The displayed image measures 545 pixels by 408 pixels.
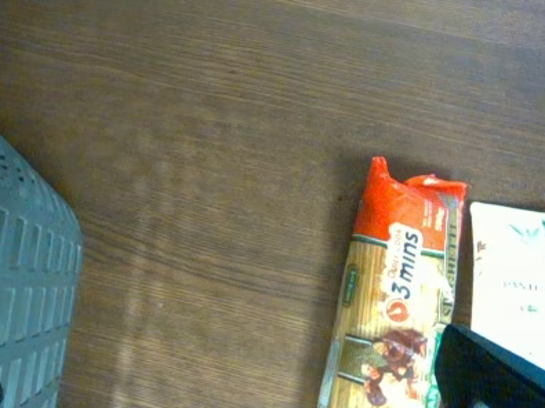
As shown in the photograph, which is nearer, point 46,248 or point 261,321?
point 46,248

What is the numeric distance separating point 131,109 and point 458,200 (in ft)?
0.95

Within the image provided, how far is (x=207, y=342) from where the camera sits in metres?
0.36

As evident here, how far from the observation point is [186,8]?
425 mm

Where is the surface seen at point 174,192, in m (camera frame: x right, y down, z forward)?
(-0.086, -0.010, 0.386)

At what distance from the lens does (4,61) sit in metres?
0.40

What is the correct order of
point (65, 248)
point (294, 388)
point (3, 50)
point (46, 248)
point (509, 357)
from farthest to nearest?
point (3, 50)
point (294, 388)
point (65, 248)
point (46, 248)
point (509, 357)

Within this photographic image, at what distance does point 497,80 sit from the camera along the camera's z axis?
0.43m

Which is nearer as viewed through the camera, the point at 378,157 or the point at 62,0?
the point at 378,157

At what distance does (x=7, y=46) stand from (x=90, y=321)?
0.28 m

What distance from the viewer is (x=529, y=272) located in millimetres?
368

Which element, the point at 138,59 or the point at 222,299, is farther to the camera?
the point at 138,59

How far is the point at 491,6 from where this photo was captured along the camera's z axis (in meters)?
0.45

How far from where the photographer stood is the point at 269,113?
16.06 inches

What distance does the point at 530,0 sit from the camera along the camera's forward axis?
451 millimetres

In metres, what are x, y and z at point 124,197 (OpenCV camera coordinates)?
(-0.130, -0.005, 0.381)

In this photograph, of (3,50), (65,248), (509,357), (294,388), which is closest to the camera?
(509,357)

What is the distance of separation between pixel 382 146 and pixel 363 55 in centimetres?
9.0

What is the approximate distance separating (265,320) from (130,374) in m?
0.12

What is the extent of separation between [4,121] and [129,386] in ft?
0.86

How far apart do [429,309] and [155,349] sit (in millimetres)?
214

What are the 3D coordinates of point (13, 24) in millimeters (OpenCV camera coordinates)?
(-255, -178, 409)

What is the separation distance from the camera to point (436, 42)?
0.43 meters
